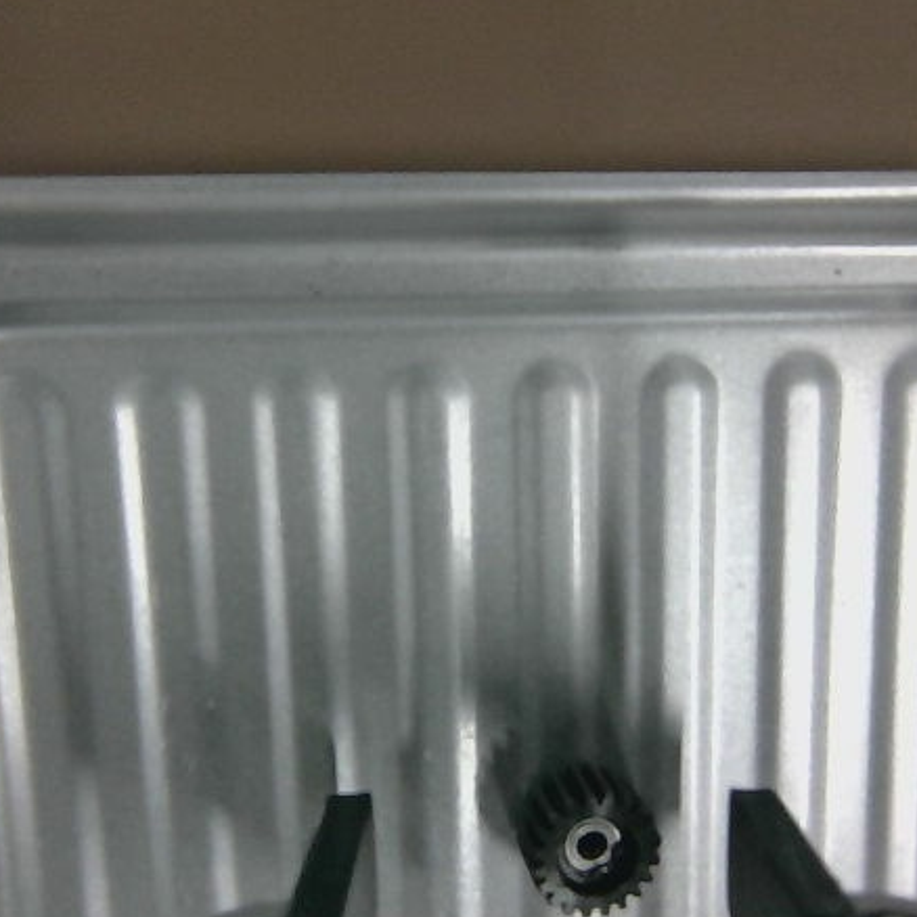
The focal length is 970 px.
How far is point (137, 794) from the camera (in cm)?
15.6
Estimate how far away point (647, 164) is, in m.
0.153
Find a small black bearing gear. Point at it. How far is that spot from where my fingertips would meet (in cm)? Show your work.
Where the fingertips would meet: pixel (549, 845), depth ≈ 16.0 cm
Small black bearing gear: pixel (587, 828), depth ≈ 15.7 cm
Forward = object depth - fingertip depth = 15.7 - 16.0 = -0.3 cm
Right of the fingertips ≈ 0.6 cm
Down from the fingertips ≈ -0.4 cm
Distance = sqrt(forward^2 + right^2 + down^2) = sqrt((-0.3)^2 + 0.6^2 + (-0.4)^2) = 0.8 cm
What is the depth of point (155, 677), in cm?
15.4
